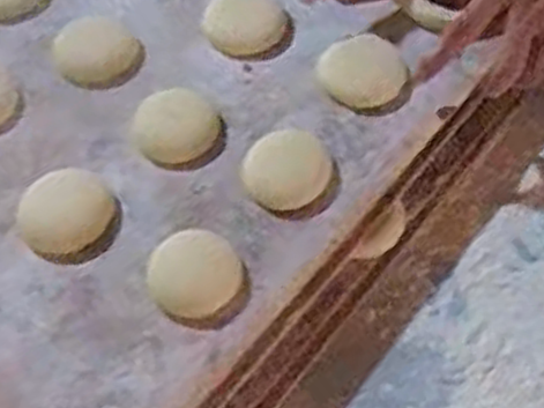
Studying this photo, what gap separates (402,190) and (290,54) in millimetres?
140

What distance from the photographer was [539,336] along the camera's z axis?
56.7 centimetres

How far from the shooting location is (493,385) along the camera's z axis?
0.553 metres

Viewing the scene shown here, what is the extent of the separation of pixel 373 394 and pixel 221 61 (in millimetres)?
269

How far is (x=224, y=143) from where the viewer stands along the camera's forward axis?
61.0cm

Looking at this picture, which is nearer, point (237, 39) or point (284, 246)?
point (284, 246)

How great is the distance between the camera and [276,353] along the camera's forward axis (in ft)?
1.821

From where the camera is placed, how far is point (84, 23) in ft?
2.234

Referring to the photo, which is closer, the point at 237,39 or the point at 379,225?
the point at 379,225

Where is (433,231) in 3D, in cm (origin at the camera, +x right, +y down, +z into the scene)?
(11.9, 2.0, 62.0)

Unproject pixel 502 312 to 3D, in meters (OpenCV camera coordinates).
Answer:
(0.159, 0.075, 0.579)

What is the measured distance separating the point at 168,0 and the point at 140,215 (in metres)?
0.206

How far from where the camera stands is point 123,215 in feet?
1.921

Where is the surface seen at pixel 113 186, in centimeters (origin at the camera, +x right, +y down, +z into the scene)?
(-10.6, -1.3, 60.1)

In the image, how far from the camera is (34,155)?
62.3 centimetres

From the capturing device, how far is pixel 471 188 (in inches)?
24.88

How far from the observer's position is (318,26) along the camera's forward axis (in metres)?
0.654

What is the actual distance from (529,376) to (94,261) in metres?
0.292

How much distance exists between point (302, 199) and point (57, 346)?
176 millimetres

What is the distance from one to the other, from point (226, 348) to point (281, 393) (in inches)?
2.33

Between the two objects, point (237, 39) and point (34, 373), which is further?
point (237, 39)
